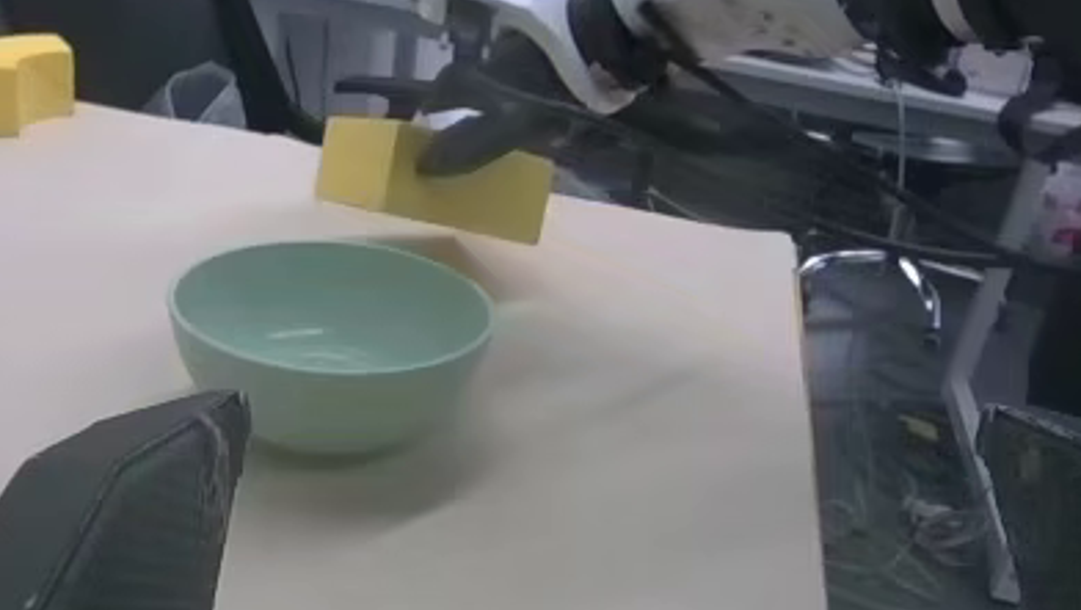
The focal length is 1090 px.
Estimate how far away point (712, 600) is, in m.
0.382
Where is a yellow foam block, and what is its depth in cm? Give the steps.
Location: (1, 84)
Opposite edges: (1, 37), (9, 133)
Apparent size = sqrt((9 - 1)**2 + (133 - 37)**2) = 96 px
Real size ~ 7.0 cm
Depth = focal length * real size / apparent size = 1090 * 7.0 / 96 = 79.5 cm
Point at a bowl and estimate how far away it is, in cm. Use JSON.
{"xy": [351, 346], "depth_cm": 47.4}
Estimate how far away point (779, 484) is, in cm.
45.6
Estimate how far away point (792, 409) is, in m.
0.513
